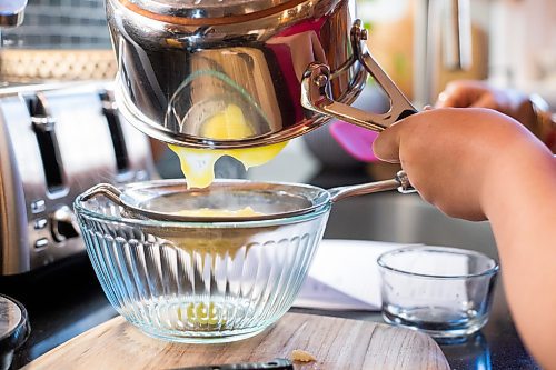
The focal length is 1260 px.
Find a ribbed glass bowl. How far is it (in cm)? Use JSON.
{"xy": [199, 269], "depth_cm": 99.7}
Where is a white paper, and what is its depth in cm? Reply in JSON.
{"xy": [345, 276], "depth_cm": 123.4}
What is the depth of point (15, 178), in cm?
109.5
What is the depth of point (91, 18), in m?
1.49
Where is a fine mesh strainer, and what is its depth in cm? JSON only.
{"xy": [232, 198], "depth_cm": 112.3}
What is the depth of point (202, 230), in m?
0.97
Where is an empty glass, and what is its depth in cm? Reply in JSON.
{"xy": [437, 290], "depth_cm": 110.6}
